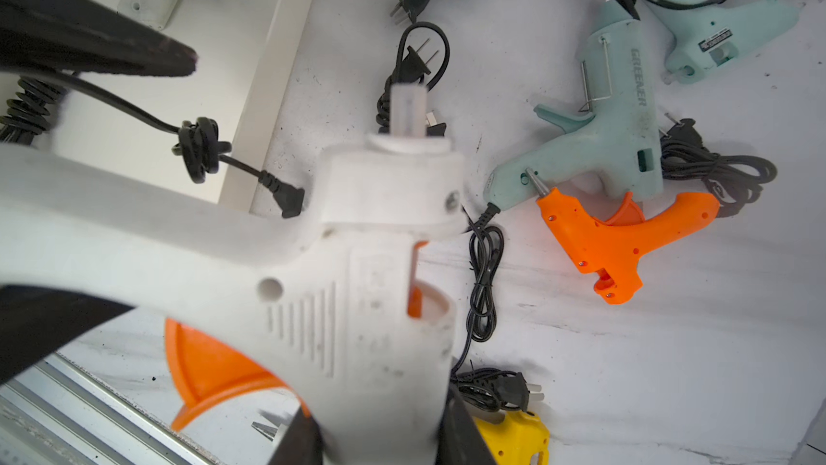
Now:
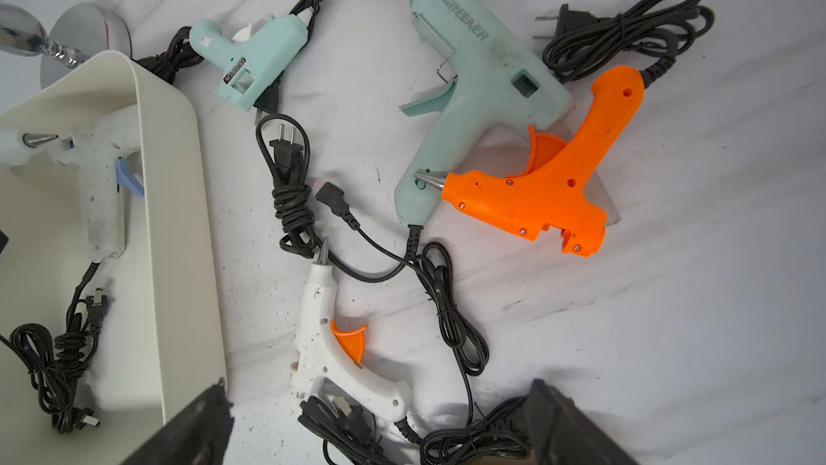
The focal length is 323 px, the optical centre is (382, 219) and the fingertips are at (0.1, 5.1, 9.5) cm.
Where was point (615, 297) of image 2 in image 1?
[594, 336]
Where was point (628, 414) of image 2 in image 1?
[558, 410]
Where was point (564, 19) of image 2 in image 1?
[682, 129]
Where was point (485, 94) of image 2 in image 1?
[613, 146]
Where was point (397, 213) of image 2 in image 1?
[487, 188]
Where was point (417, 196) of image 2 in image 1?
[517, 187]
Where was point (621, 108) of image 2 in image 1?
[694, 222]
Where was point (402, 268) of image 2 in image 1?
[463, 233]
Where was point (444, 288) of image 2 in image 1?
[493, 269]
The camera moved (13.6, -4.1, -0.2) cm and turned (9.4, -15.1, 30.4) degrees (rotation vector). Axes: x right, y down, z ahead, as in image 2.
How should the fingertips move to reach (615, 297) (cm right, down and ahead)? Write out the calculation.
Match in image 1: (594, 336)
Lens distortion: small
Without the rotation = (594, 336) rotated by (-9.4, 15.1, -30.4) degrees = (822, 243)
Shift in x = 822 - 615 = 207 px
Pixels from centre = 822 - 382 = 440 px
Depth = (focal length × move right - pixels from centre × move ahead) / shift = (323 × 13.6 - 440 × (-0.2)) / 207 = (4392.8 - (-88)) / 207 = 4480.8 / 207 = 21.6 cm
Right of the camera ≈ 15.7 cm
Down from the camera ≈ 4.8 cm
Offset = (right, down, depth) - fingertips = (15.7, 4.8, 21.6) - (0.1, 5.1, 9.5) = (15.6, -0.3, 12.1) cm
Would closing now pinch that exact spot? no
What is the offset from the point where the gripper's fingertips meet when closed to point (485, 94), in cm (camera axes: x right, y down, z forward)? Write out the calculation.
Match in image 1: (613, 146)
Lens distortion: small
Without the rotation = (613, 146) rotated by (-9.4, 15.1, -30.4) degrees = (674, 39)
Shift in x = 674 - 485 = 189 px
Pixels from centre = 674 - 382 = 292 px
Depth = (focal length × move right - pixels from centre × move ahead) / shift = (323 × 13.6 - 292 × (-0.2)) / 189 = (4392.8 - (-58.4)) / 189 = 4451.2 / 189 = 23.6 cm
Right of the camera ≈ 7.5 cm
Down from the camera ≈ -8.5 cm
Offset = (right, down, depth) - fingertips = (7.5, -8.5, 23.6) - (0.1, 5.1, 9.5) = (7.4, -13.6, 14.1) cm
Would closing now pinch that exact spot? no
